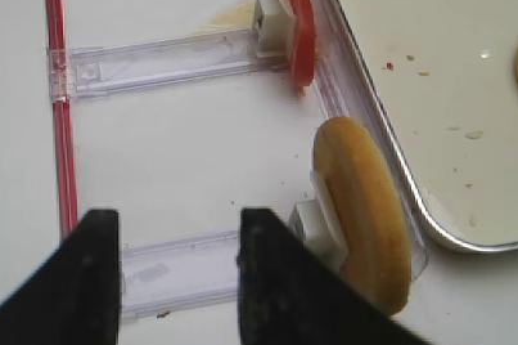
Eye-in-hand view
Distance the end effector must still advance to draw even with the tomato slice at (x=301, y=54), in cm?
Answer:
24.3 cm
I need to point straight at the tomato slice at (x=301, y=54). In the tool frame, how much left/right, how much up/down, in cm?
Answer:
right 7.3 cm, down 3.3 cm
